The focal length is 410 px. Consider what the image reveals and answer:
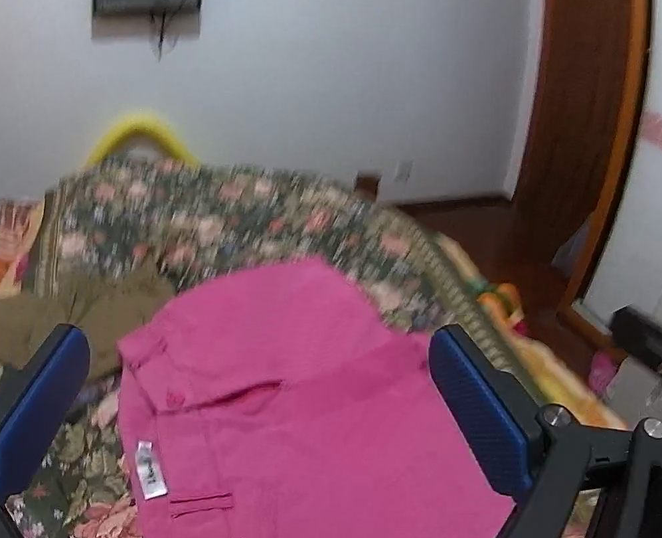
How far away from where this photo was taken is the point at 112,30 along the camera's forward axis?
3.702 feet

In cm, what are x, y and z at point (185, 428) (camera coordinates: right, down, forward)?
(-12.2, 14.6, 32.8)

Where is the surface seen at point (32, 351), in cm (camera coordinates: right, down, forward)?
(-39.3, 12.8, 43.7)

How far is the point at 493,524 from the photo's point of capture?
28.2cm

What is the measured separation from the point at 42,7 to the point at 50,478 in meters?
1.51

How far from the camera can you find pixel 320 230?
2.364 feet

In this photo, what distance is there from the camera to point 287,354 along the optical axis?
1.452 feet

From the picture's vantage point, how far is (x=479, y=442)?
9.2cm

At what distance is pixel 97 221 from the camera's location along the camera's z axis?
0.67 meters

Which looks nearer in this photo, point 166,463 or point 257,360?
point 166,463

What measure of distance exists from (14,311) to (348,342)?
0.48 m

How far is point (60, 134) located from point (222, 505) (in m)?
1.52

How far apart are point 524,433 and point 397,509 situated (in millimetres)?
275

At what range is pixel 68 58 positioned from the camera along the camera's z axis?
1.11 metres

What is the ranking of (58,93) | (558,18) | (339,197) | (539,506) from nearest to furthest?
1. (539,506)
2. (339,197)
3. (58,93)
4. (558,18)

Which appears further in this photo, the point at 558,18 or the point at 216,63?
the point at 558,18

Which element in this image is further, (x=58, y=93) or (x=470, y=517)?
(x=58, y=93)

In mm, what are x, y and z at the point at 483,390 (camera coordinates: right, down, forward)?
(38, 30, 92)

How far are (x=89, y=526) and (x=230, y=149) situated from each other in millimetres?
1549

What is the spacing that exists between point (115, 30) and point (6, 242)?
2.974 ft

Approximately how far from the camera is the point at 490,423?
88 mm

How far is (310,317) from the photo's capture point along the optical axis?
49.8 centimetres

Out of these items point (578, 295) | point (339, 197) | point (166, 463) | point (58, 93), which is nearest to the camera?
point (166, 463)
